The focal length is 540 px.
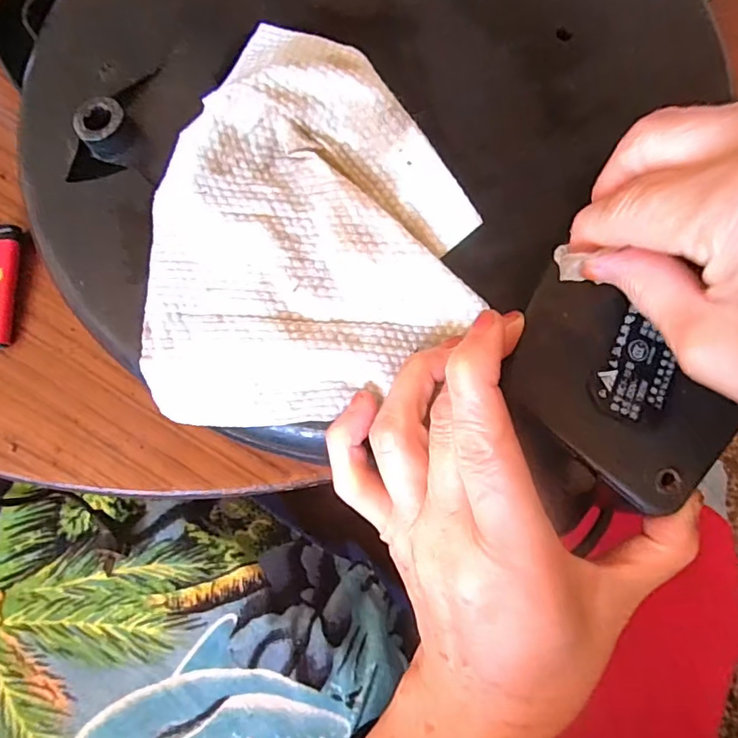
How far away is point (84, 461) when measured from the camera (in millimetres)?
327

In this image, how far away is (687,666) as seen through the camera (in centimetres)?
42.3

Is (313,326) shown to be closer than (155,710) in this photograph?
Yes

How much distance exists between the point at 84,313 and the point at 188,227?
0.060 m

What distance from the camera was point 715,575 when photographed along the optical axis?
17.25 inches

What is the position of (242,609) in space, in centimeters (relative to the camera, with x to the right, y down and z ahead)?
(-13.1, 25.0, 56.0)

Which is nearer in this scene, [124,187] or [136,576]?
[124,187]

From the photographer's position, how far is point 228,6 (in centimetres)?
26.3

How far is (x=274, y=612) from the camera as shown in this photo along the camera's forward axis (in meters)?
0.557

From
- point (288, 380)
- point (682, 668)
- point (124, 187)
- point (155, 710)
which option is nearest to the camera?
point (288, 380)

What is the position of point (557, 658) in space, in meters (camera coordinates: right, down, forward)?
(0.065, 0.100, 0.186)

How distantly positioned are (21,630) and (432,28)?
25.29 inches

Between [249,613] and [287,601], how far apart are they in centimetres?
4.1

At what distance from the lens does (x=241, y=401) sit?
0.733 ft

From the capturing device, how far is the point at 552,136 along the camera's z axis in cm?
23.9

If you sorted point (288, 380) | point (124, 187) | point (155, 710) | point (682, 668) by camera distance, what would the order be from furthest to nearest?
point (155, 710)
point (682, 668)
point (124, 187)
point (288, 380)

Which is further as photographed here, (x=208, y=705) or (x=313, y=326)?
(x=208, y=705)

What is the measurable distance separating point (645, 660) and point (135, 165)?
19.25 inches

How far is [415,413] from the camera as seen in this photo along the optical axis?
0.656 ft

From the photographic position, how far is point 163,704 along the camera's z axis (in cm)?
53.6

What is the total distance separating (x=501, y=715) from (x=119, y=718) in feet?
1.609

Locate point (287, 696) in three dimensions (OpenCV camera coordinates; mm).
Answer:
(-81, 327, 539)

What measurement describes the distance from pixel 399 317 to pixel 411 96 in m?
0.098
